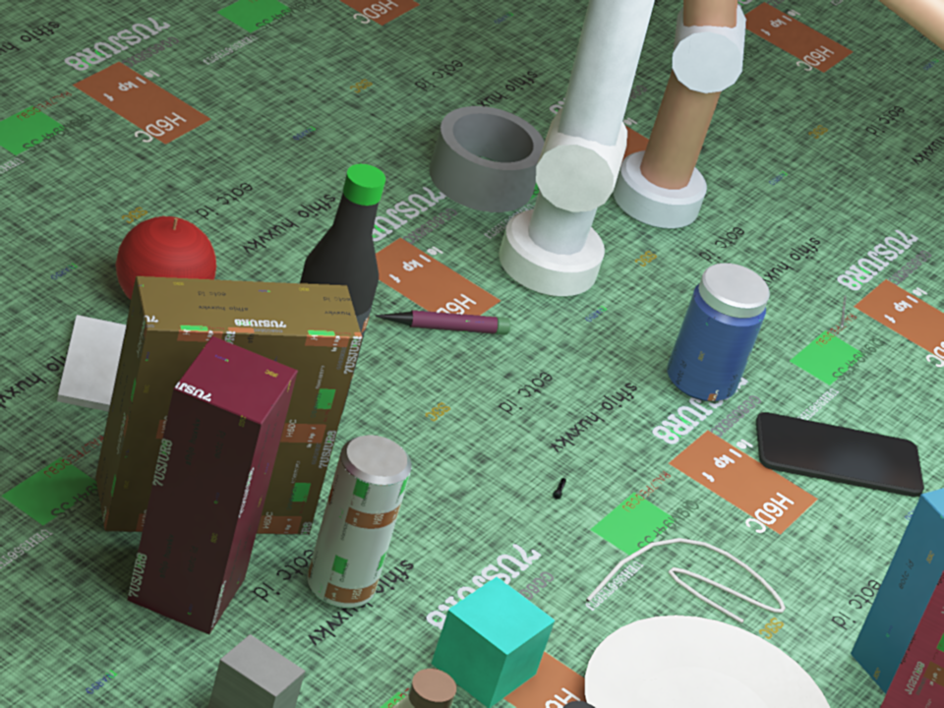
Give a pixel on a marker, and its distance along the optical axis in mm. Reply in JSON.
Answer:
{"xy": [450, 322], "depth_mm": 2403}

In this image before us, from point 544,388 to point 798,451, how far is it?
222 mm

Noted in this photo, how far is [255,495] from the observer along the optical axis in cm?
202.1

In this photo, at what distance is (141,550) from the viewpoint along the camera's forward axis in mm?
2039

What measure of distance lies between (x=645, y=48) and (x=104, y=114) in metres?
0.60

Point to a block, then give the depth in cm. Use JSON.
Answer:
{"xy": [492, 641], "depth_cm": 204.5}

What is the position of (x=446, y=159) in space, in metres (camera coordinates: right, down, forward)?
(-0.023, -0.176, 2.552)

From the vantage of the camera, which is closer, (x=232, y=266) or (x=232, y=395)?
(x=232, y=395)

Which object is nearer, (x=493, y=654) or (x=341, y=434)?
(x=493, y=654)

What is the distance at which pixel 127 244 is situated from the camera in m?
2.31

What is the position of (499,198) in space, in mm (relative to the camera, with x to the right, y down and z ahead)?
(24, -141, 2555)

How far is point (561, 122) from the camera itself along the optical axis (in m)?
2.41

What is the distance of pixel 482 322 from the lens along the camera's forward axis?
2.41m

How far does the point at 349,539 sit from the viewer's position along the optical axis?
2.07 metres

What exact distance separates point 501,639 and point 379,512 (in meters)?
0.13

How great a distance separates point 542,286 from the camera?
2.48 meters

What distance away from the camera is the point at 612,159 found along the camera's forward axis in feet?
7.91

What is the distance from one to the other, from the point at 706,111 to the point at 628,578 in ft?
1.71

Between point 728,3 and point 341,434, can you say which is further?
point 728,3
